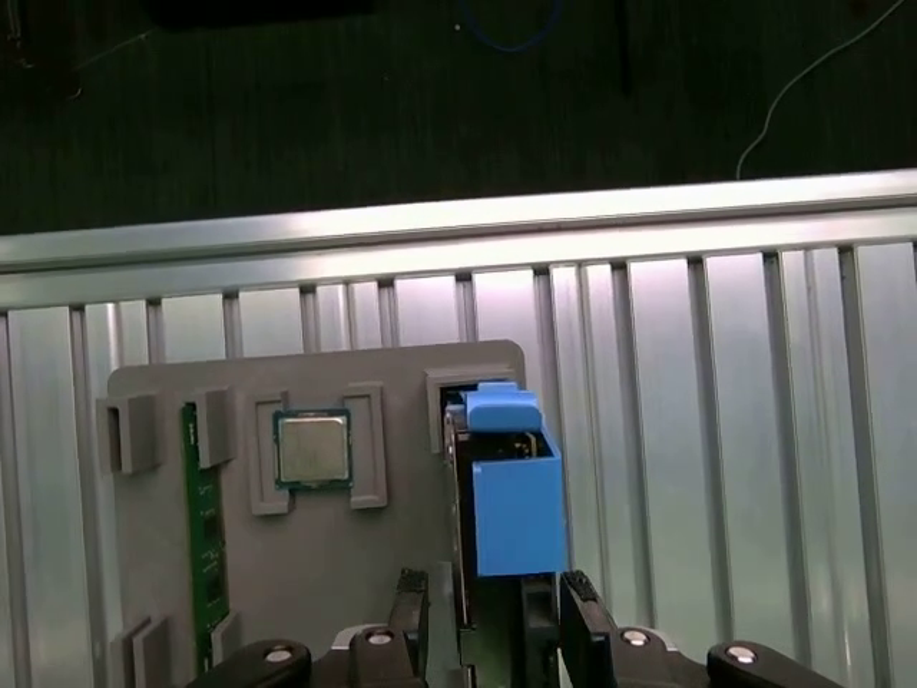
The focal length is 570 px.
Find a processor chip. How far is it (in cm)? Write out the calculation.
Pixel: (310, 437)
Edges: (312, 412), (312, 488)
Size in the image = 488 - 412 = 76 px
Real size ≈ 3.6 cm
Distance from the camera = focal length · real size / size in the image = 570 · 3.6 / 76 = 27.0 cm
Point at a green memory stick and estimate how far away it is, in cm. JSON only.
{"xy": [202, 480], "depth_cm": 26.0}
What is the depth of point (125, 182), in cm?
107.3
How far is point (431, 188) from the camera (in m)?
1.072
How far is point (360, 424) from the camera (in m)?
0.269
